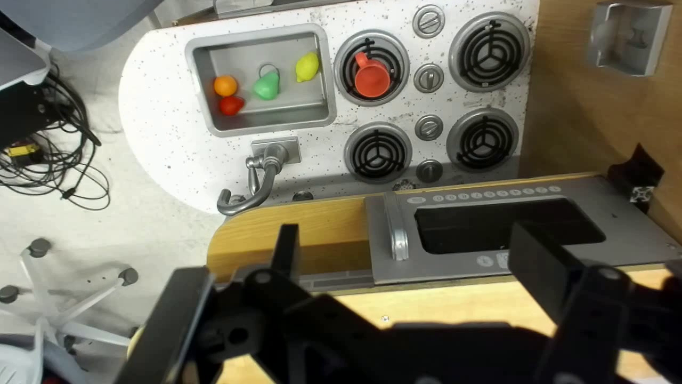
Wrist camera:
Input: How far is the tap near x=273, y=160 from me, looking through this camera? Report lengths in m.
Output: 0.690 metres
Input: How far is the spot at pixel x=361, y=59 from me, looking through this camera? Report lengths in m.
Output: 0.629 metres
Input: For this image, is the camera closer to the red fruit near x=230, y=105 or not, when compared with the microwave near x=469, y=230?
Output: nope
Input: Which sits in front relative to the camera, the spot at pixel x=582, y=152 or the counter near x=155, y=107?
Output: the spot at pixel x=582, y=152
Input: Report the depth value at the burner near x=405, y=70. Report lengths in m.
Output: 0.672 metres
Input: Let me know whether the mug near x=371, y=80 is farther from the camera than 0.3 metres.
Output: yep
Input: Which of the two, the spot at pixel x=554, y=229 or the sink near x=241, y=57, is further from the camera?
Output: the sink near x=241, y=57
